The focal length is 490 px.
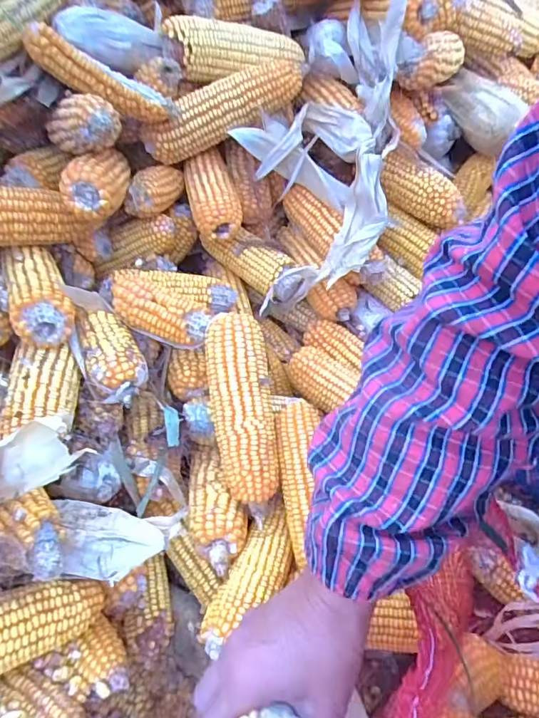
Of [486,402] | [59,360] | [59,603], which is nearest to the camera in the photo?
[486,402]

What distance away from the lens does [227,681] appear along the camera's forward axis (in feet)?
0.970

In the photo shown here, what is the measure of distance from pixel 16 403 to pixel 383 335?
0.269m

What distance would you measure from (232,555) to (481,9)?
59.5 centimetres

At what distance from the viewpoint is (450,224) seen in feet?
1.752

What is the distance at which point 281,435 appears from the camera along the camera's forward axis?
1.448 feet

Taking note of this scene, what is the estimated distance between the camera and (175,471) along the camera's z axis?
450 millimetres

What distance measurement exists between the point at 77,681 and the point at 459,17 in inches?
26.65

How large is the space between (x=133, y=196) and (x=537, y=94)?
45.7cm

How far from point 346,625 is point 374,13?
509mm

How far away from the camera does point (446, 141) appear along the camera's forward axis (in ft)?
1.841

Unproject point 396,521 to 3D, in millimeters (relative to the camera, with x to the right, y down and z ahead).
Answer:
(69, 89, 270)

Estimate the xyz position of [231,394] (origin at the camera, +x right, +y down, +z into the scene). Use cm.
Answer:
(-3.3, 3.1, 42.5)

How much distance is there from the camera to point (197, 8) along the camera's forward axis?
1.566 ft

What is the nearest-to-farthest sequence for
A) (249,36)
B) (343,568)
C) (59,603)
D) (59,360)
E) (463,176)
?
(343,568)
(59,603)
(59,360)
(249,36)
(463,176)

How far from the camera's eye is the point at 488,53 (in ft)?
1.793

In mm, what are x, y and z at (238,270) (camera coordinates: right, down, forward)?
(-34, -97, 539)

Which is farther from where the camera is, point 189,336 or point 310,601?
point 189,336

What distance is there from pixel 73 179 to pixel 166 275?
4.72 inches

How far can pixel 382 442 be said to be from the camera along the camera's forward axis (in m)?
0.268

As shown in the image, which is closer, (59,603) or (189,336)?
(59,603)

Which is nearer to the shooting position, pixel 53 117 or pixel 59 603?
pixel 59 603

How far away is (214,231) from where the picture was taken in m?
0.492
